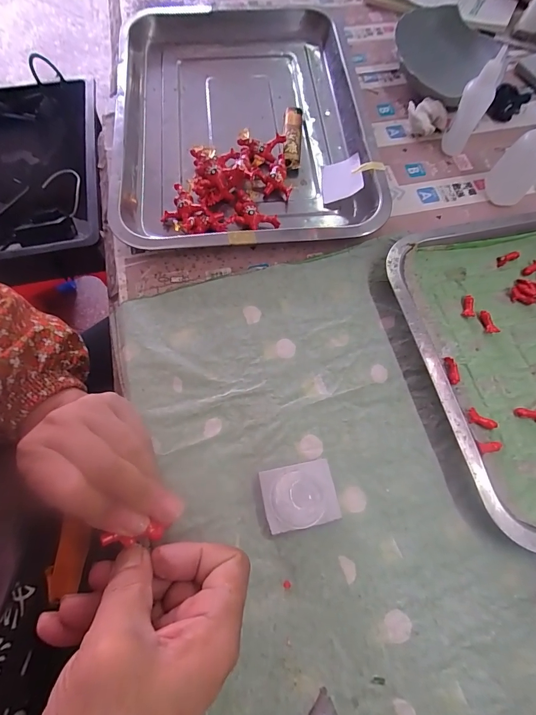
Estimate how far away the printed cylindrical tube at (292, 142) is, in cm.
38.7
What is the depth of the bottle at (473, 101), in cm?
35.7
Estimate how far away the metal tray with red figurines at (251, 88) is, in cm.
39.1
